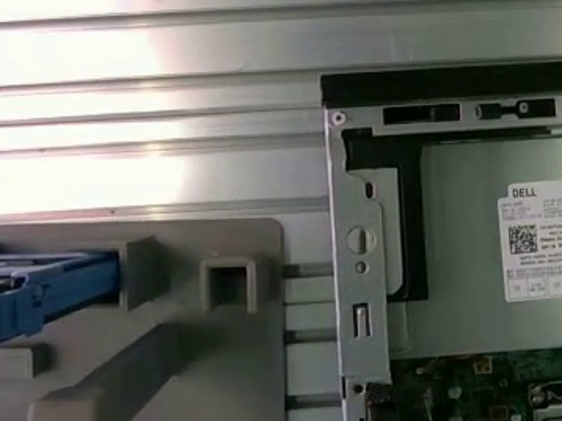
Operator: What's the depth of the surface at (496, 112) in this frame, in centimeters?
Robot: 20.5 cm
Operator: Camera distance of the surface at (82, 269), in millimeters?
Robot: 312 mm
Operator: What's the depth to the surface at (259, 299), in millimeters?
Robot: 348 mm
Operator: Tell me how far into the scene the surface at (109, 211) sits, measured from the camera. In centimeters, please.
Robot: 39.6 cm
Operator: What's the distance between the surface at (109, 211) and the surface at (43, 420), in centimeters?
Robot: 16.6 cm
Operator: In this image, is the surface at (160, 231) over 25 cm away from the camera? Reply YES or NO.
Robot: YES
